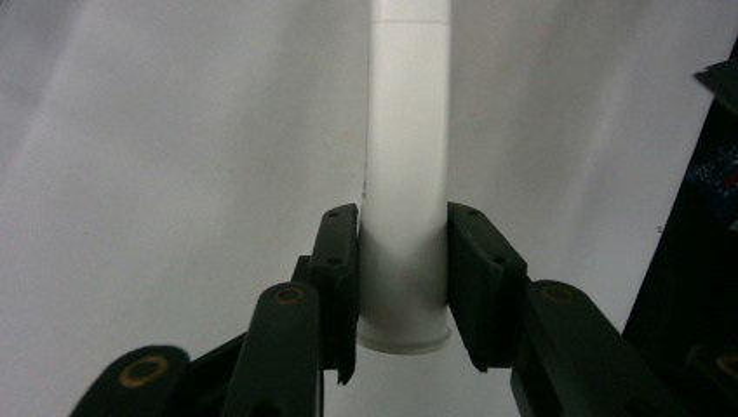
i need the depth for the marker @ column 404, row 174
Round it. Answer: 3in from the camera.
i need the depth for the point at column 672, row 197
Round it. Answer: 7in from the camera.
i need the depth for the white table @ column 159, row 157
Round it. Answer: 6in from the camera.
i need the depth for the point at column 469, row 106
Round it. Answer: 7in from the camera.
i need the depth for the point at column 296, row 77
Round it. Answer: 6in from the camera.
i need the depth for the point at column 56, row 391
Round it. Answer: 6in from the camera.
